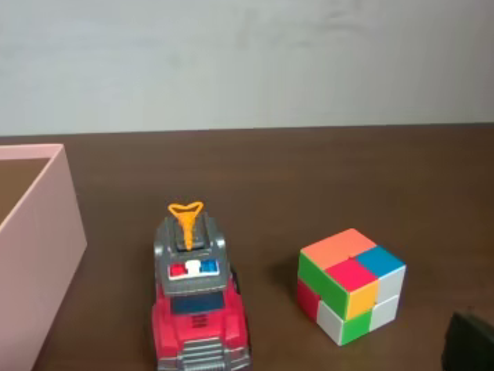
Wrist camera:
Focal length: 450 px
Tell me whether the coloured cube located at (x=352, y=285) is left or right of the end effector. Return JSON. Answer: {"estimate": "right"}
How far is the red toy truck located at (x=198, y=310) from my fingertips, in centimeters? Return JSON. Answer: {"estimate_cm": 17.8}
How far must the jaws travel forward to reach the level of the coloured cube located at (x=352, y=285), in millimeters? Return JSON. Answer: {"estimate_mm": 154}
